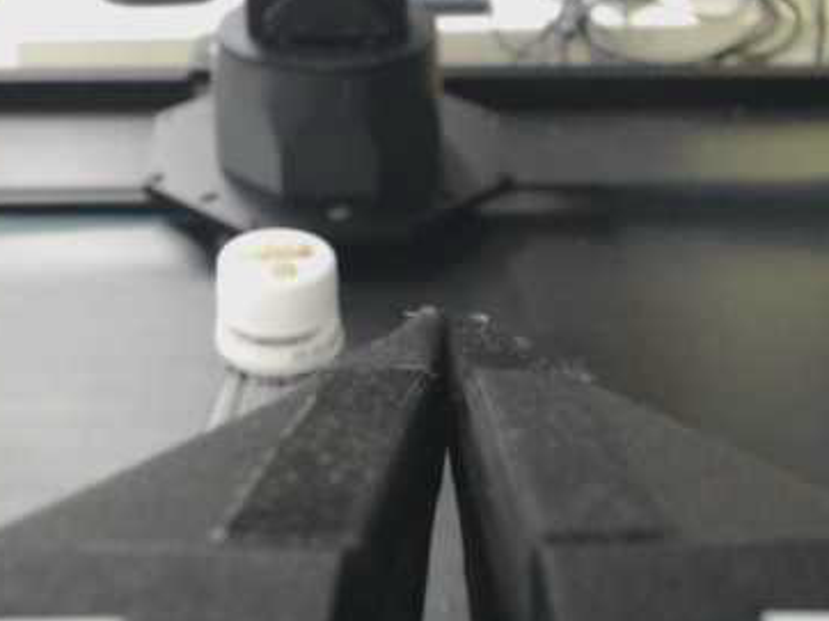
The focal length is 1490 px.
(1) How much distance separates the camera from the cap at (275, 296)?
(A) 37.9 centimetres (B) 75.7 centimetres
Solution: A
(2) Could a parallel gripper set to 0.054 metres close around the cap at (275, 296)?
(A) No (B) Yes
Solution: B
